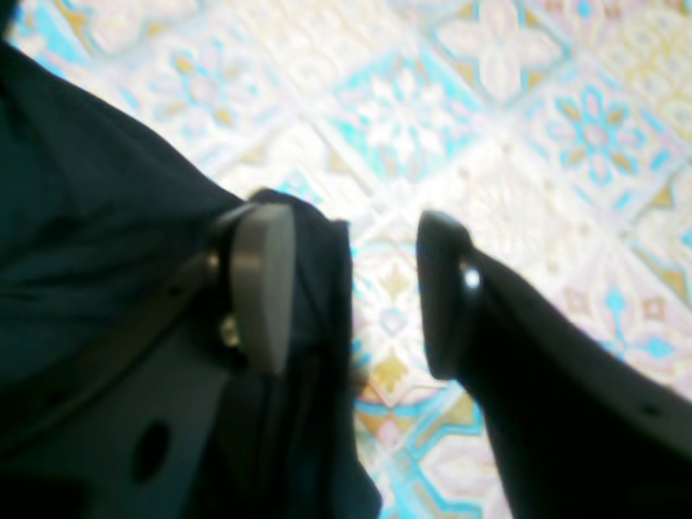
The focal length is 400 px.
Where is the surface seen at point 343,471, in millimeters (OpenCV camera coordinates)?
(-1, 91, 168)

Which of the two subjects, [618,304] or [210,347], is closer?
[210,347]

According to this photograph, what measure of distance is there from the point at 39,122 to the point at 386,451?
0.775 feet

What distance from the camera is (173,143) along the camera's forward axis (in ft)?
0.749

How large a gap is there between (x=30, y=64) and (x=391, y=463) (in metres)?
0.300

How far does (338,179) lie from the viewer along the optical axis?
9.03 inches

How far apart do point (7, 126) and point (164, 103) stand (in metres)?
0.078

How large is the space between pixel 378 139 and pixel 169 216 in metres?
0.127

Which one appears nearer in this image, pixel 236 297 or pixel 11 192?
pixel 236 297

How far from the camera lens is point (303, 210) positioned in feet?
0.719

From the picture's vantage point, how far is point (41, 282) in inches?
7.00

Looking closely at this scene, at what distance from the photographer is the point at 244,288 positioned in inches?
3.38

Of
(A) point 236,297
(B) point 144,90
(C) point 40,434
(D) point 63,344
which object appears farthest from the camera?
(B) point 144,90

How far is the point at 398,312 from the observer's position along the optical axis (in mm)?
208

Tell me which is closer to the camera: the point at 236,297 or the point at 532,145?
the point at 236,297

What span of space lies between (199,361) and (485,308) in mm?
60

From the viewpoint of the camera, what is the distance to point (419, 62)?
0.852ft

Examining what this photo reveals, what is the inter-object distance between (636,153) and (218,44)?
27.6 centimetres

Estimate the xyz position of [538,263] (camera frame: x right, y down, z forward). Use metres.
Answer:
(0.109, 0.002, 0.223)

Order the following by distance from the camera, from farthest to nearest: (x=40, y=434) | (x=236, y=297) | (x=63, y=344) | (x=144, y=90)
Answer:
(x=144, y=90) > (x=63, y=344) > (x=236, y=297) > (x=40, y=434)

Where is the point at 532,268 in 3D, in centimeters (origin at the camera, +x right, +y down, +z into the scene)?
(10.5, 0.5, 22.1)

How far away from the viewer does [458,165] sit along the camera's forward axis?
23.8cm

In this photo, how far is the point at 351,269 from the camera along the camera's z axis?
21.1 centimetres
